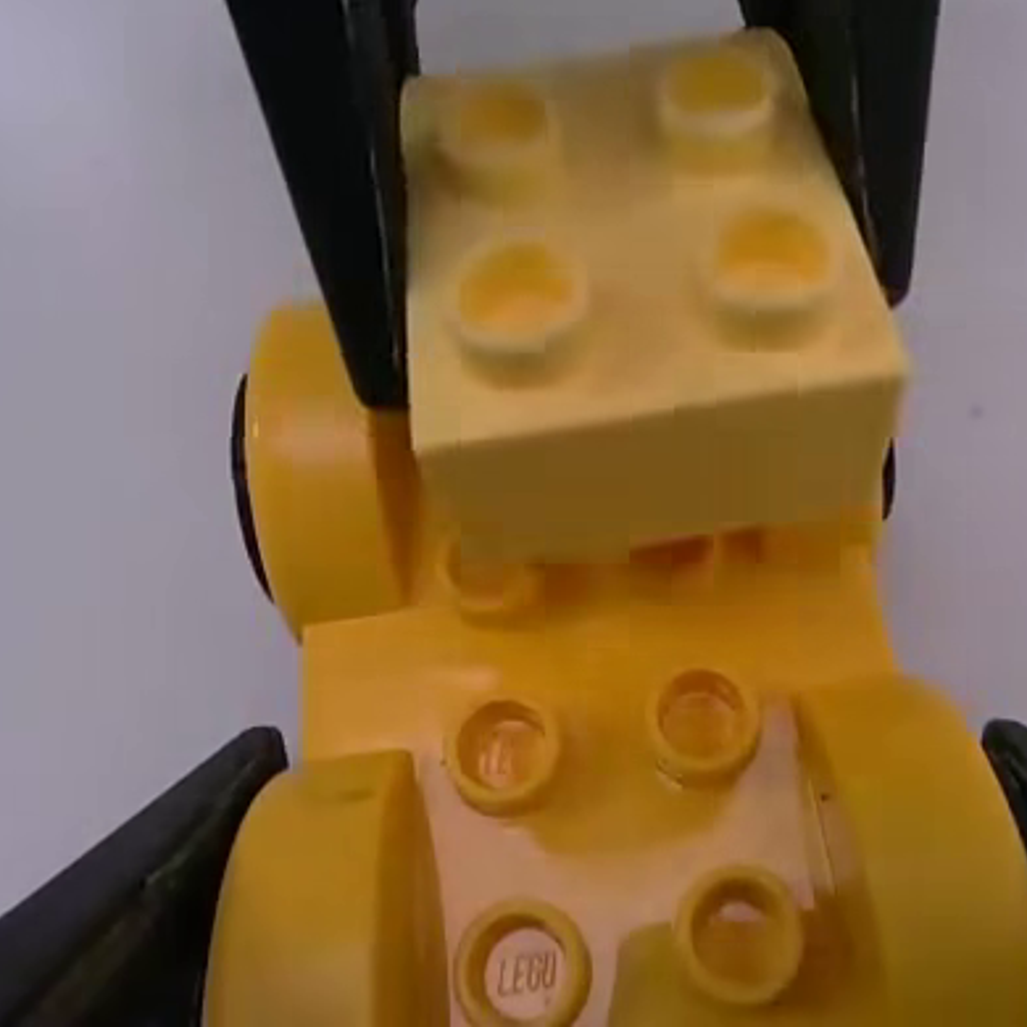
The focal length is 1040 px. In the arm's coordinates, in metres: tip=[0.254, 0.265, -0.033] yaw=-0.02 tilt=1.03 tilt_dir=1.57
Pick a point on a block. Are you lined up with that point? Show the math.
Block: at (657, 354)
Spot straight below the gripper: (639, 786)
Error right in the picture ~ 0.003 m
Error up in the picture ~ 0.019 m
Picture right, in the arm's axes = (cos(yaw), sin(yaw)) = (cos(-0.02), sin(-0.02)) = (1.000, -0.020)
Picture up, in the arm's axes = (-sin(yaw), cos(yaw)) = (0.020, 1.000)
Move = error right * picture right + error up * picture up = 0.003 * (1.000, -0.020) + 0.019 * (0.020, 1.000) = (0.003, 0.019) m
Target = tip + move = (0.254, 0.265) + (0.003, 0.019) = (0.257, 0.284) m
Length of the move = sqrt(0.003**2 + 0.019**2) = 0.019 m
Lined up (within 0.02 m)? 0.019 < 0.02, so yes
